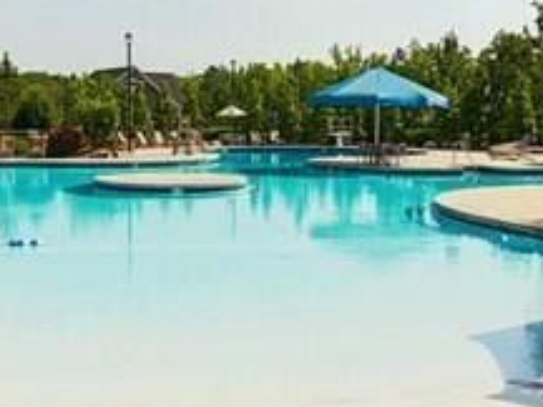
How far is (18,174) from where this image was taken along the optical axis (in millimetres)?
26008

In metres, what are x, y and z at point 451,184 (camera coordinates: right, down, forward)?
(4.45, -0.48, 23.21)

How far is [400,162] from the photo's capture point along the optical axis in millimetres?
27278

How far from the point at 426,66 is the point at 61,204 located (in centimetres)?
2060

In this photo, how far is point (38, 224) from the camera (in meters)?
15.2

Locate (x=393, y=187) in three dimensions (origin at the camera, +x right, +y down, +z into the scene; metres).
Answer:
(2.94, -0.41, 22.57)

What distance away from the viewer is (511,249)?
12.6 m

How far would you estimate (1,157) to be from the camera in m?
29.5

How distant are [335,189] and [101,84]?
49.7 ft

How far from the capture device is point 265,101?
37767 millimetres

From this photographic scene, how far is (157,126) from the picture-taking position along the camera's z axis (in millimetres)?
37913

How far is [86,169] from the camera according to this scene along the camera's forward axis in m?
27.0

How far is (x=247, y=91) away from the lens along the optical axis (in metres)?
38.2

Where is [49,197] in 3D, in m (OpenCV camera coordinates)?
(-4.97, -0.14, 20.08)
